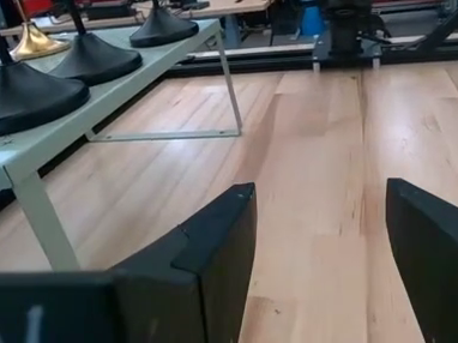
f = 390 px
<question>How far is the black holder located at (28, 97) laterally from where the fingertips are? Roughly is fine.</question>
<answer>left 15 centimetres</answer>
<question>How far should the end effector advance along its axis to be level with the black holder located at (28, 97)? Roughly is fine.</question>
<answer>11 centimetres</answer>
